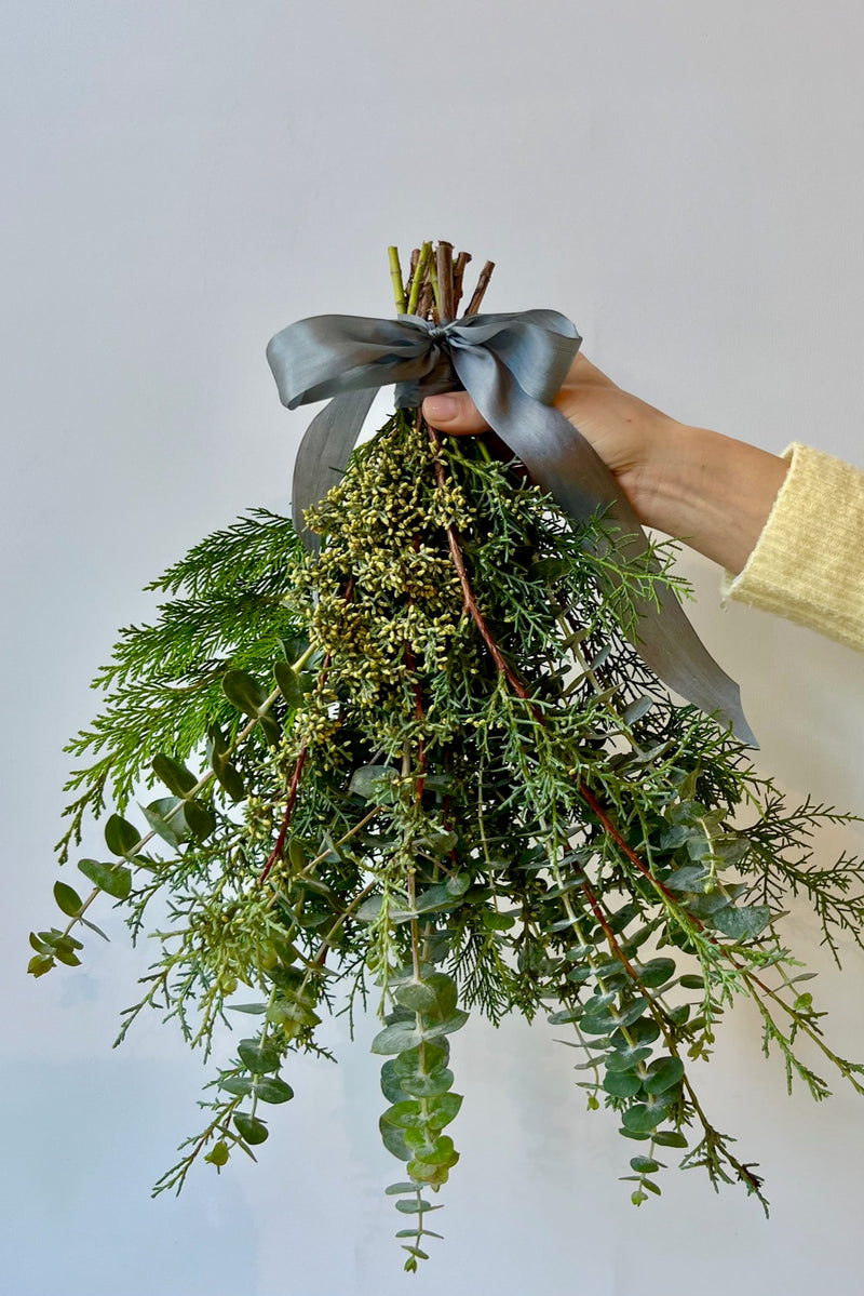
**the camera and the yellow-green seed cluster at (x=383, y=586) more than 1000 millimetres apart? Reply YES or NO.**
NO.

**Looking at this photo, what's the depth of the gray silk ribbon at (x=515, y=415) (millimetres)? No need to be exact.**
740

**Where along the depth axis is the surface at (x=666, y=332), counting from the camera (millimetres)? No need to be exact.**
940

